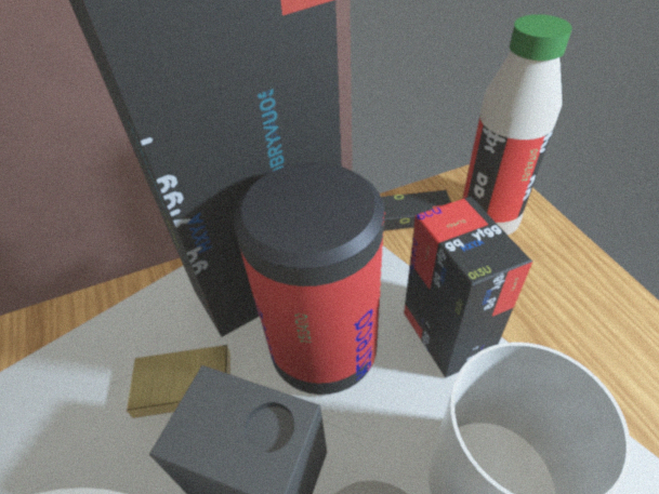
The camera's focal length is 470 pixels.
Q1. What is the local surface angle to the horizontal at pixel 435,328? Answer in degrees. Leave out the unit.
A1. 90

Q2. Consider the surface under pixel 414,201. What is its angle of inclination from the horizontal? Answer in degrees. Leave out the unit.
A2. 0

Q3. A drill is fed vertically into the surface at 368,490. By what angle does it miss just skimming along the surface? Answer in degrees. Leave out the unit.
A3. 90

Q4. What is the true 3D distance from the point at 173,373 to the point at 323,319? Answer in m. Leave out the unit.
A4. 0.11

